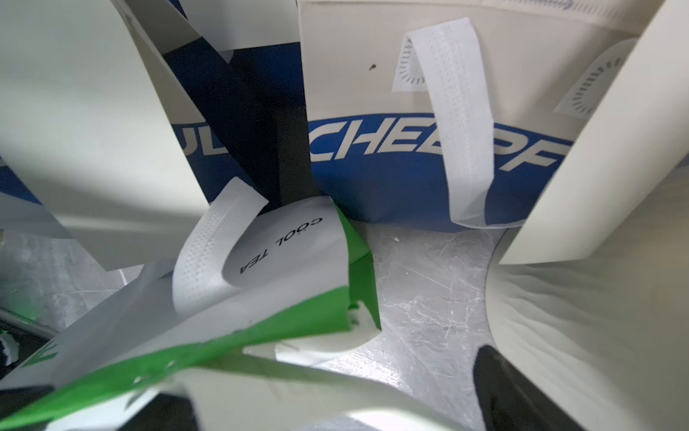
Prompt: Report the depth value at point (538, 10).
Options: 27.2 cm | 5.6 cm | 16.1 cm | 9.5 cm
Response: 9.5 cm

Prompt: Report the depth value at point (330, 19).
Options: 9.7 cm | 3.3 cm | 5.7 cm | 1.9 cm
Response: 9.7 cm

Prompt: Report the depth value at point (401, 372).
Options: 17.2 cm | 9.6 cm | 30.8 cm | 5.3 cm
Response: 30.8 cm

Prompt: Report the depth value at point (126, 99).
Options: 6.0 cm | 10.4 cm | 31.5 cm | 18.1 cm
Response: 10.4 cm

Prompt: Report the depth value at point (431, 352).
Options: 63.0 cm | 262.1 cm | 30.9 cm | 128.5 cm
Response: 30.9 cm

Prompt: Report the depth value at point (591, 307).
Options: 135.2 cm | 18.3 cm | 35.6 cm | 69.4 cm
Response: 18.3 cm

